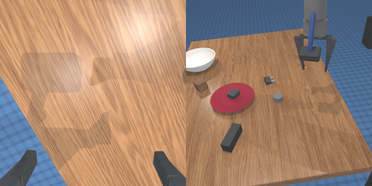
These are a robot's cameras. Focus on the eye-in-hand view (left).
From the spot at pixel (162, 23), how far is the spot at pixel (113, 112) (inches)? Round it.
5 inches

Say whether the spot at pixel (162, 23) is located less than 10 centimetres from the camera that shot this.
no

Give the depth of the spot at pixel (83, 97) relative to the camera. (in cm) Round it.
24 centimetres

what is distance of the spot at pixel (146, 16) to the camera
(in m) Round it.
0.21 metres

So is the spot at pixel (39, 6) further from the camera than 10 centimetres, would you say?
yes

